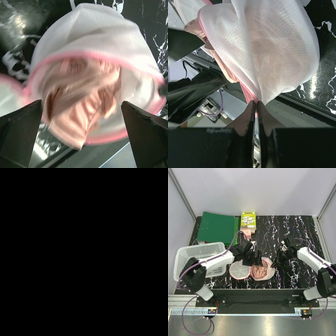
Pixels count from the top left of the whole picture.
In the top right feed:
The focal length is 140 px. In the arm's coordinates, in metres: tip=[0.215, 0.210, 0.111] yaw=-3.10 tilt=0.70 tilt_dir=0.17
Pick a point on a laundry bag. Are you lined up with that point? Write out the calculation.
Laundry bag: at (284, 52)
Going straight down, the gripper lands at: (278, 79)
Gap right in the image ~ -0.006 m (measured in the arm's xy plane; from this camera angle, the point appears right of the landing spot)
Gap up in the image ~ 0.030 m
Image right, in the arm's axes = (cos(yaw), sin(yaw)) = (cos(-3.10), sin(-3.10)) = (-0.999, -0.042)
Image up, in the arm's axes = (-sin(yaw), cos(yaw)) = (0.042, -0.999)
Move = gap right * image right + gap up * image up = -0.006 * (-0.999, -0.042) + 0.030 * (0.042, -0.999) = (0.007, -0.030) m
New position = tip + move = (0.215, 0.210) + (0.007, -0.030) = (0.222, 0.180) m
Length of the move = sqrt(0.007**2 + (-0.030)**2) = 0.031 m
Lined up (within 0.02 m)? 0.031 >= 0.02, so no
